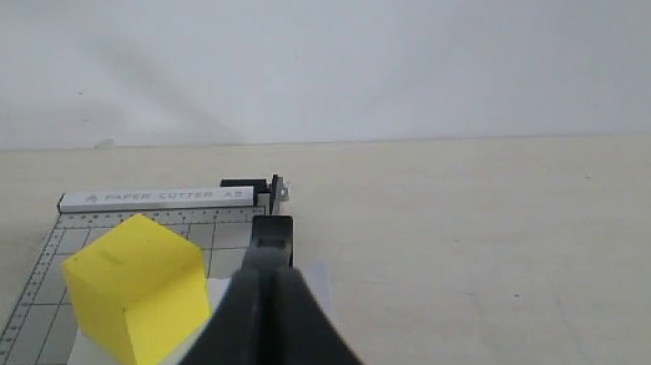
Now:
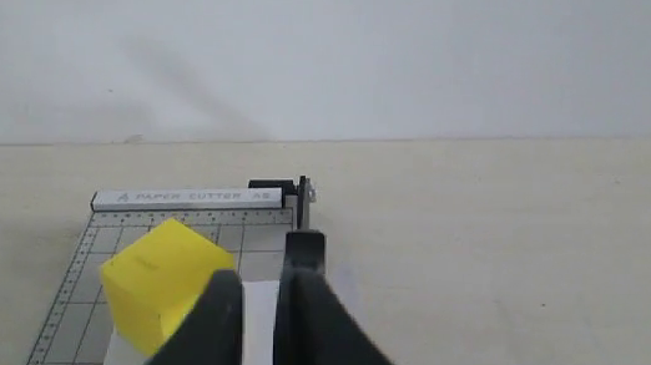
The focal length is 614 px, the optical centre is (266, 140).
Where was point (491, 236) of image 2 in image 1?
[465, 231]
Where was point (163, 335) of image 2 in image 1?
[129, 331]
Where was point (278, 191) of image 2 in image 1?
[250, 189]
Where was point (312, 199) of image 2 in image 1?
[284, 198]
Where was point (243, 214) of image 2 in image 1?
[214, 213]
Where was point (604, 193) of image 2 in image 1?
[575, 189]
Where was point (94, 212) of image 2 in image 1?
[60, 214]
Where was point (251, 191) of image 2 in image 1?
[222, 190]
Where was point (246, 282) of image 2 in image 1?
[214, 278]
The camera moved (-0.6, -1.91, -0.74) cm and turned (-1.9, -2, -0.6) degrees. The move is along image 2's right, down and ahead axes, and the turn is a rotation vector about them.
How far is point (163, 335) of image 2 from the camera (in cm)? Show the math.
Match in image 1: (129, 331)
Lens distortion: small
Corrected for the turn = (129, 331) rotated by (1.9, 2, 0.6) degrees = (151, 306)
Disparity in y = 306 − 335 = -29 px
Pixels from centre = 306 − 140 = 166 px
Depth = (focal length × move down − pixels from centre × move ahead) ÷ disparity = (614 × (-1.91) − 166 × (-0.74)) ÷ (-29) = (-1172.74 − (-122.84)) ÷ (-29) = -1049.9 ÷ (-29) = 36.2 cm
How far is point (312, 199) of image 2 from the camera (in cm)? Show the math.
Match in image 1: (284, 198)
Lens distortion: small
Corrected for the turn = (284, 198) rotated by (1.9, 2, 0.6) degrees = (305, 178)
Disparity in y = 178 − 199 = -21 px
Pixels from centre = 178 − 140 = 38 px
Depth = (focal length × move down − pixels from centre × move ahead) ÷ disparity = (614 × (-1.91) − 38 × (-0.74)) ÷ (-21) = (-1172.74 − (-28.12)) ÷ (-21) = -1144.62 ÷ (-21) = 54.5 cm
